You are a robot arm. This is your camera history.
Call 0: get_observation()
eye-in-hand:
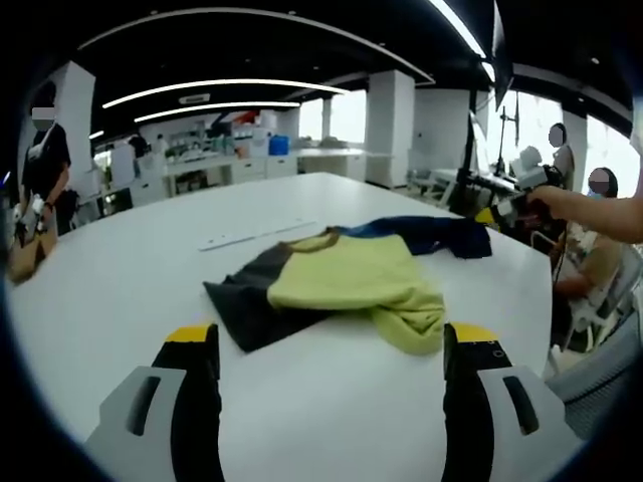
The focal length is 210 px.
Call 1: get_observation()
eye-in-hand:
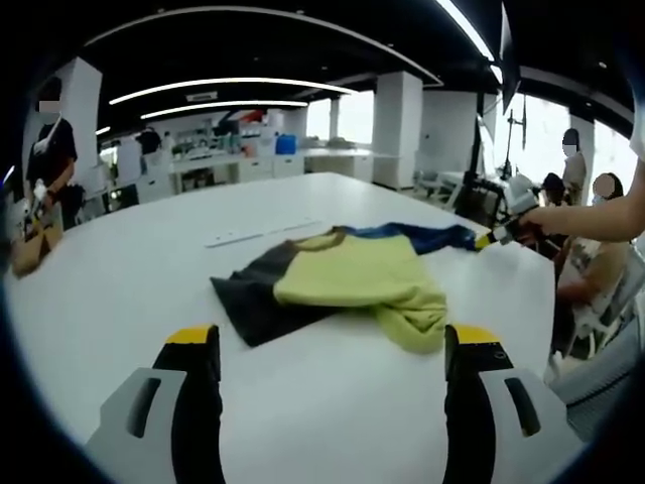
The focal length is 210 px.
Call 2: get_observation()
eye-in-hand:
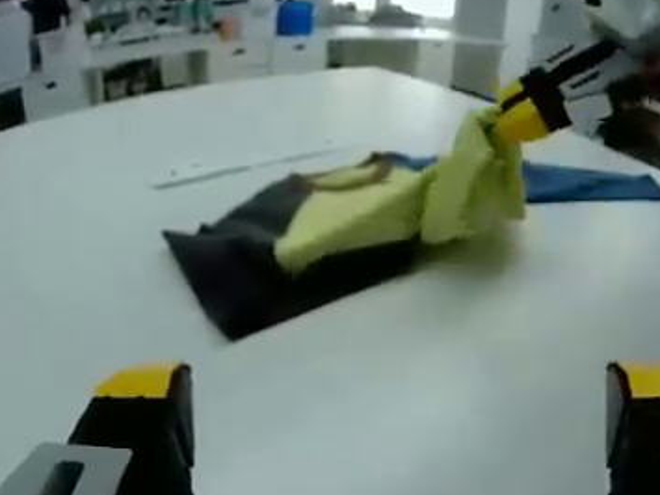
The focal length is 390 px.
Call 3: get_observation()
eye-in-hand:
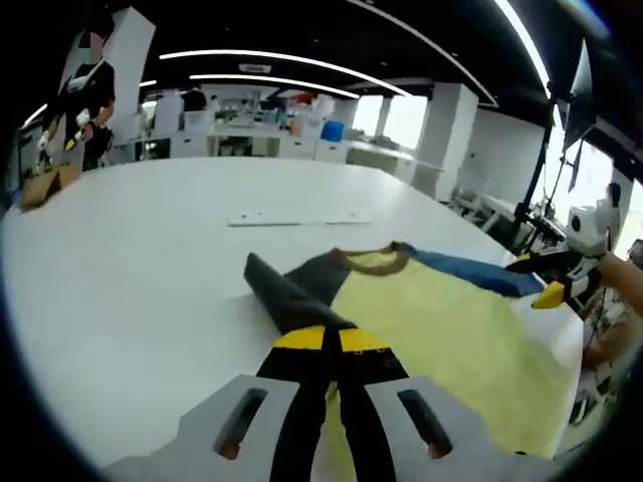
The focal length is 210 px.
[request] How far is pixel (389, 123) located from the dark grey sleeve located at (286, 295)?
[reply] 619.1 cm
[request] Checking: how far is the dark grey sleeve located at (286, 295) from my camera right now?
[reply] 14.6 cm
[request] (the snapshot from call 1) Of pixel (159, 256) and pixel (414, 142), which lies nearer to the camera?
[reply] pixel (159, 256)
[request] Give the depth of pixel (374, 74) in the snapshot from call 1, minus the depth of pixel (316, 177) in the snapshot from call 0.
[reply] 271.5 cm
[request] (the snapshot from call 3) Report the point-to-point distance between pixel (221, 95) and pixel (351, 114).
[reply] 411.3 cm
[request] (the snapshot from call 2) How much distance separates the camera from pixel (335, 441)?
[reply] 20.0 cm
